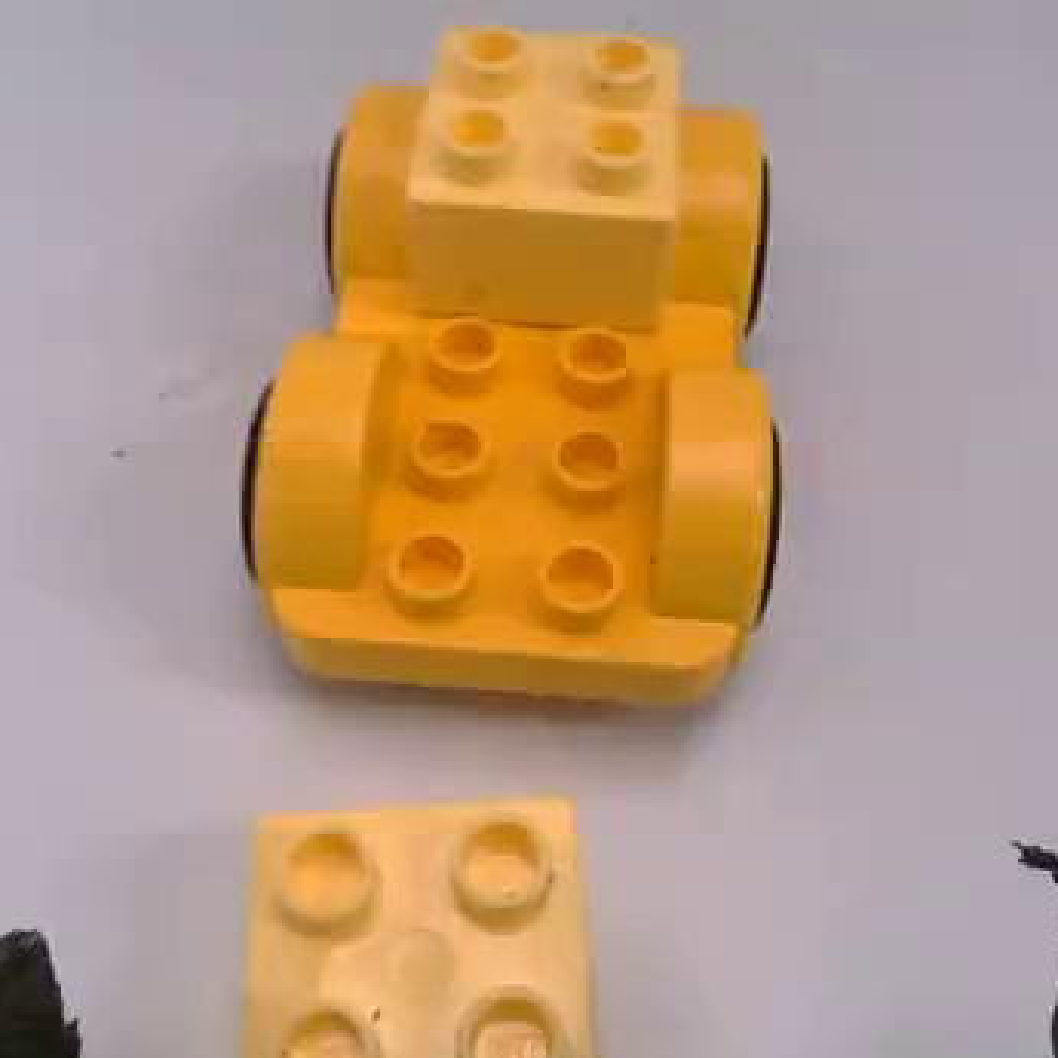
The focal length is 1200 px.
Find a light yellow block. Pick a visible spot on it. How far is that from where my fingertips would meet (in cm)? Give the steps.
Where the fingertips would meet: pixel (559, 986), depth ≈ 9.5 cm
Light yellow block: pixel (544, 157), depth ≈ 14.2 cm
Ahead = object depth - fingertip depth = 14.2 - 9.5 = 4.7 cm
Right of the fingertips ≈ -0.2 cm
Down from the fingertips ≈ -8.1 cm
Distance = √(ahead² + right² + down²) = √(4.7² + (-0.2)² + (-8.1)²) = 9.4 cm
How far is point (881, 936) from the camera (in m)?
0.13
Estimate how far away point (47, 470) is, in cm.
16.3
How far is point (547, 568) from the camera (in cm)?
12.7
